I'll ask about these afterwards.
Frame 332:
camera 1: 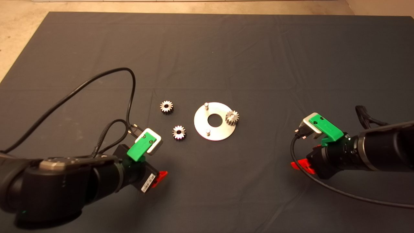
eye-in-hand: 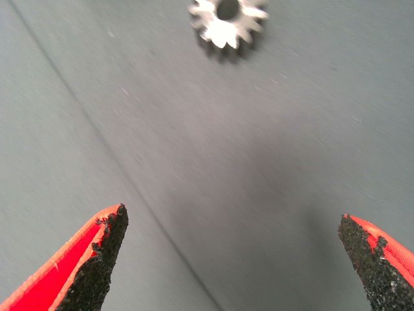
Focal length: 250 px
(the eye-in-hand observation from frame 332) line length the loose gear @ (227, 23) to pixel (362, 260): 126 mm
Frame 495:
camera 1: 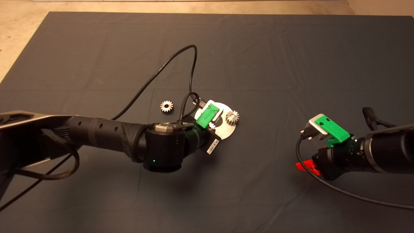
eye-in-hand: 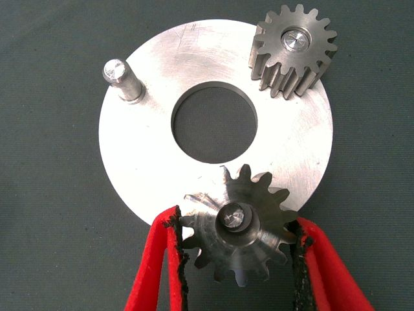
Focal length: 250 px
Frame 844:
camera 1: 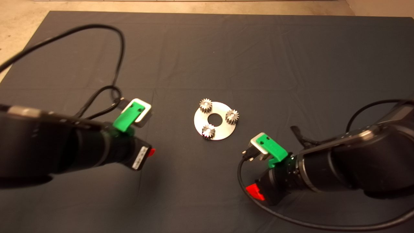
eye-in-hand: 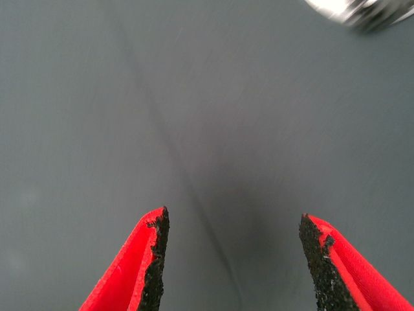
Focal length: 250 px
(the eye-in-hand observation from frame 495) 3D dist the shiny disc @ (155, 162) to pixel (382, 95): 145 mm
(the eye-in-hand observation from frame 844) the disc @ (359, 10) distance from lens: 198 mm
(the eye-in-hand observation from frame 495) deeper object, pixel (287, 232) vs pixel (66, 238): pixel (66, 238)
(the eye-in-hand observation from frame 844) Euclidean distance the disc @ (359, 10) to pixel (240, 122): 130 mm
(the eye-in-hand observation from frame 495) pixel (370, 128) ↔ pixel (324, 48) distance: 60 mm
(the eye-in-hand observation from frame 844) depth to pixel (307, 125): 206 mm
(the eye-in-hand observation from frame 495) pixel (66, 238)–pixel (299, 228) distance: 129 mm
